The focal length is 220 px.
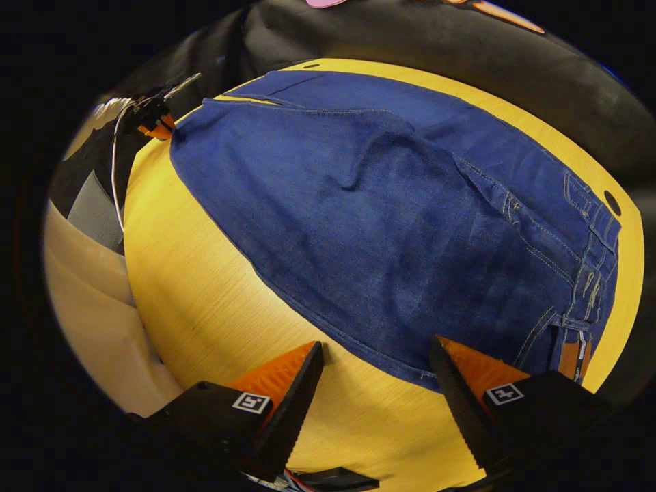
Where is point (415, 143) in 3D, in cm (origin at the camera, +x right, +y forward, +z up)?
(7.4, 16.9, 10.7)

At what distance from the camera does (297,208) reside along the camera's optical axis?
18.8 cm

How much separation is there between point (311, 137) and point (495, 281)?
0.786ft

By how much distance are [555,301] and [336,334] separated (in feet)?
0.553

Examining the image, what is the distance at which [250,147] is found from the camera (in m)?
0.246

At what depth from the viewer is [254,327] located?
164mm

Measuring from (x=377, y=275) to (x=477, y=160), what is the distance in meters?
0.170

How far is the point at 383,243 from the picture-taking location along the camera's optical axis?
156 mm

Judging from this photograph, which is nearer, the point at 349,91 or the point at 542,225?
the point at 542,225

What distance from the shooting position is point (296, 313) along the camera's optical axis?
160mm

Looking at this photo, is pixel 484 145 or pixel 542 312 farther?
pixel 484 145

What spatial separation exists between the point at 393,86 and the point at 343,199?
0.281m

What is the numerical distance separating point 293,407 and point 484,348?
5.06 inches

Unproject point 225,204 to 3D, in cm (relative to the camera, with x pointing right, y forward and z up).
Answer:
(-11.1, 21.4, 4.9)

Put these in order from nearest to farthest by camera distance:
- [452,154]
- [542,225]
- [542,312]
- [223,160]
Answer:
[542,312] → [542,225] → [452,154] → [223,160]

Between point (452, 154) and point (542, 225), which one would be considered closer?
point (542, 225)

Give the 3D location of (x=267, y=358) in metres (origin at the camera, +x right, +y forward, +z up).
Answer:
(-0.054, 0.152, -0.101)

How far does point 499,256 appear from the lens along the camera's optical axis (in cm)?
12.4

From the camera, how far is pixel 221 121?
300 mm

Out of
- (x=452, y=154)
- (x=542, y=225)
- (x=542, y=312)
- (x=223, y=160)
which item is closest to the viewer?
(x=542, y=312)

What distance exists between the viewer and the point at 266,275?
169 millimetres

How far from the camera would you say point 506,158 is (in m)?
0.165

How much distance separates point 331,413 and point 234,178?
275 millimetres
